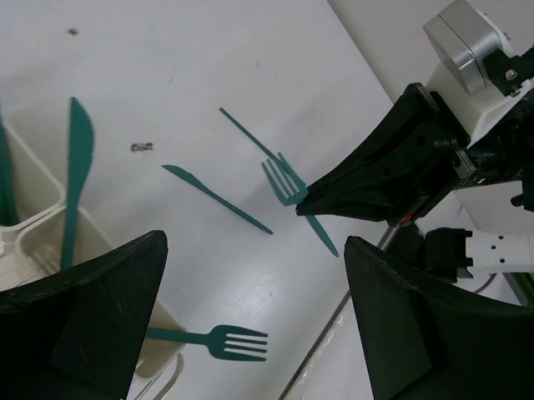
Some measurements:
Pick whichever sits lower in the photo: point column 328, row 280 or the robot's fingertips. Point column 328, row 280 is lower in the photo.
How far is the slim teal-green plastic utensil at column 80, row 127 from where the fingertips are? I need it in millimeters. From the fingertips, the distance to the slim teal-green plastic utensil at column 80, row 127 comes to 121 mm.
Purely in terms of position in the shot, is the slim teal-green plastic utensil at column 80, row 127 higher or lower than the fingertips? The slim teal-green plastic utensil at column 80, row 127 is higher in the shot.
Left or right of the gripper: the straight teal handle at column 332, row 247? Measured against the claw, the straight teal handle at column 332, row 247 lies right.
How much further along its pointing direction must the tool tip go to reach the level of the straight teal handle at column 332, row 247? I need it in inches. In the pointing direction, the distance still to close between the jaws and the straight teal handle at column 332, row 247 is 8.4 in.
